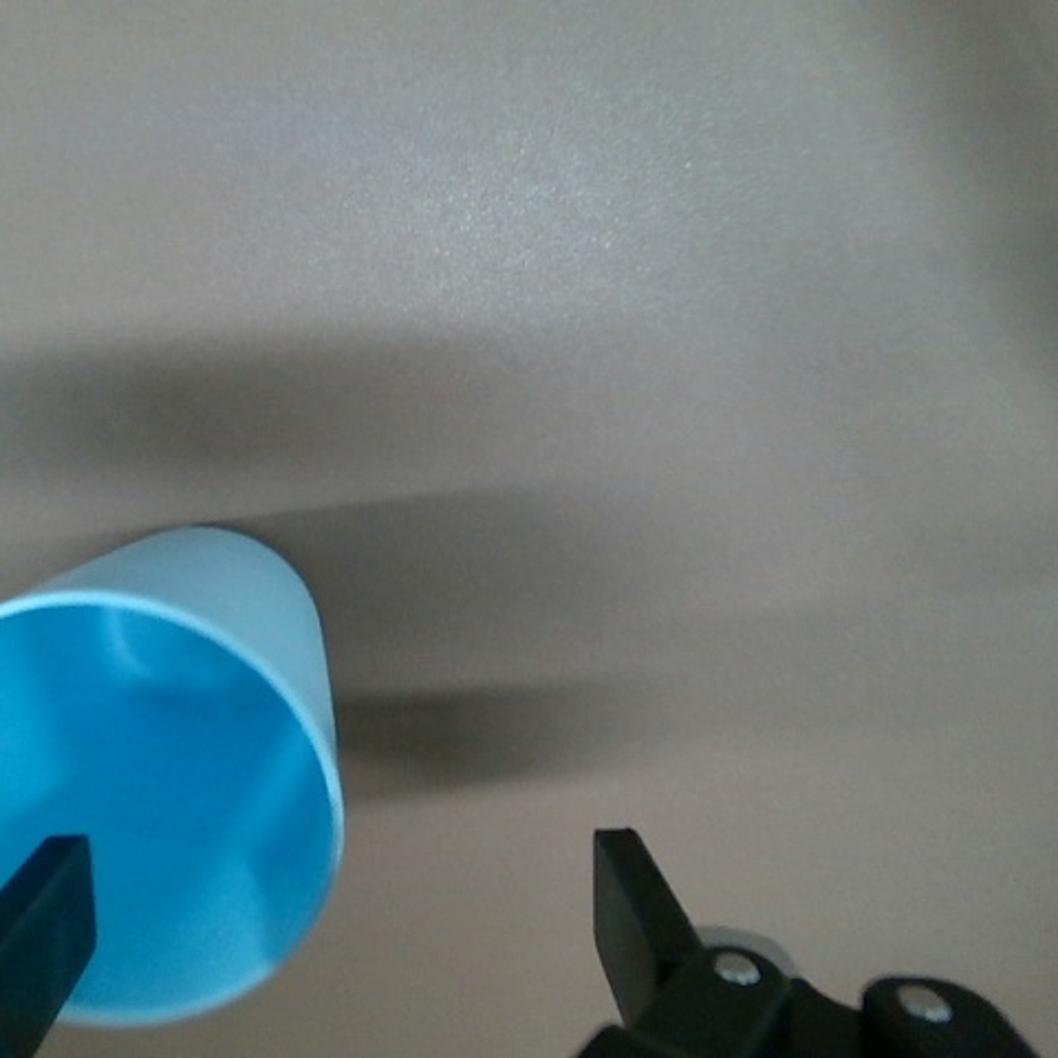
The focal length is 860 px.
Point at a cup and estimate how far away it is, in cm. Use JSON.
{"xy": [139, 706], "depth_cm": 21.4}
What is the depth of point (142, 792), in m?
0.195
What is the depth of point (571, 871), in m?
0.237
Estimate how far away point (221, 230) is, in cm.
19.1
